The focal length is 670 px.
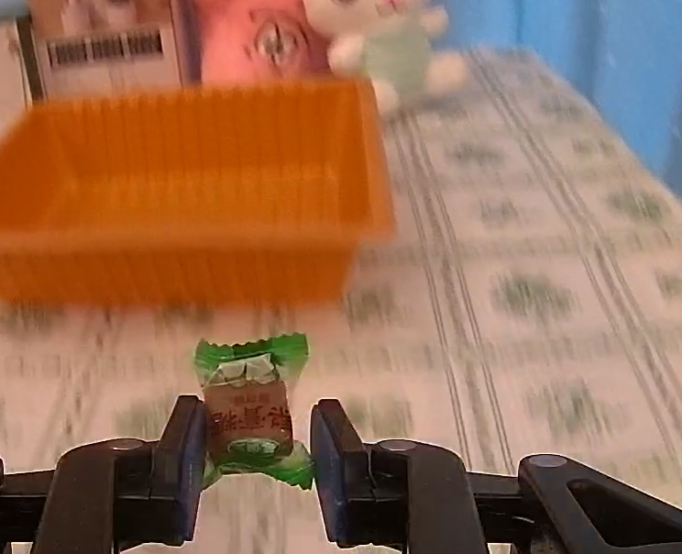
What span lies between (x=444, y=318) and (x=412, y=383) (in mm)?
55

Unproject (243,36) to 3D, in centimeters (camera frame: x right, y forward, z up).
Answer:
(-8.4, 58.4, 21.5)

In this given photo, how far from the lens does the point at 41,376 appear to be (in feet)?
1.16

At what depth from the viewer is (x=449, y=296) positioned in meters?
0.40

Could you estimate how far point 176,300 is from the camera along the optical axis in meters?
0.39

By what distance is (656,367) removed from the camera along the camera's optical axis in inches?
13.60

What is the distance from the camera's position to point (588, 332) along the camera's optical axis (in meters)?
0.37

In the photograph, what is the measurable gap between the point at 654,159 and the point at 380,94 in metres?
0.51

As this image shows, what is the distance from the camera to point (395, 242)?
17.54 inches

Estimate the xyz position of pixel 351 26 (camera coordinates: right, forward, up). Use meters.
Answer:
(0.012, 0.560, 0.213)

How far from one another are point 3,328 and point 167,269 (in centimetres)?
11.9

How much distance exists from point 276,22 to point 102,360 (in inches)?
14.29

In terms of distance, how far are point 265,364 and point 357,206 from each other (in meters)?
0.26

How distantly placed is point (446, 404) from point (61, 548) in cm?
28.3

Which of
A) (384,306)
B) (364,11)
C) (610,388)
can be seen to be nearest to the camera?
(610,388)

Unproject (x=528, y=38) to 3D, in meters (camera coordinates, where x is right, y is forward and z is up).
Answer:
(0.241, 0.803, 0.293)

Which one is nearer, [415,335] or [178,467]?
[178,467]

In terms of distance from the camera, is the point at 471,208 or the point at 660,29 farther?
the point at 660,29

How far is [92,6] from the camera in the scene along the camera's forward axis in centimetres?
55.4

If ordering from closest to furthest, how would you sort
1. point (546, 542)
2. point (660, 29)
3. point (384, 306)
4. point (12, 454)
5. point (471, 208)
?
point (546, 542) → point (12, 454) → point (384, 306) → point (471, 208) → point (660, 29)

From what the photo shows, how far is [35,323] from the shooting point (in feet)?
1.28

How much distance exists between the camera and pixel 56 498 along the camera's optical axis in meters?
0.08

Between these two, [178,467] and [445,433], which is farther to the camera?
[445,433]
